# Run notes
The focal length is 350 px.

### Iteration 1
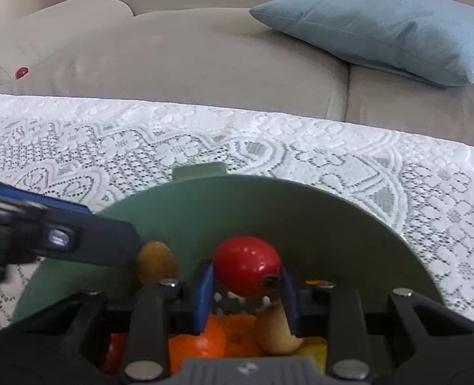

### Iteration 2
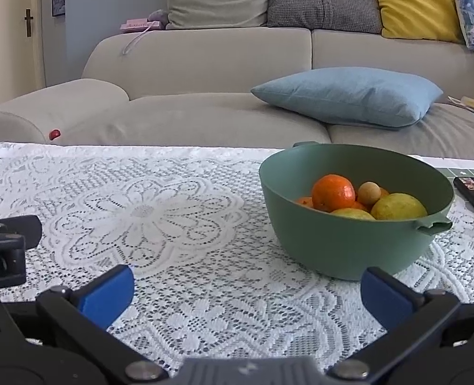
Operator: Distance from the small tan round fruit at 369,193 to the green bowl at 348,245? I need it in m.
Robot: About 0.108 meters.
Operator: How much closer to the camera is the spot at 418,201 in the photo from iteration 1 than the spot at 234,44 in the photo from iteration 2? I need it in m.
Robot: 1.037 meters.
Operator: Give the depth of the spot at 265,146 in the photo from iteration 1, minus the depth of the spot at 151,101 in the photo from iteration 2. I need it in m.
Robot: -0.764 meters.
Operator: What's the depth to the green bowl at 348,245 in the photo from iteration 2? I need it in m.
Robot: About 0.274 meters.
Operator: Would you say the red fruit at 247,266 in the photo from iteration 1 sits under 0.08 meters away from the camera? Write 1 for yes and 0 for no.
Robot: 0
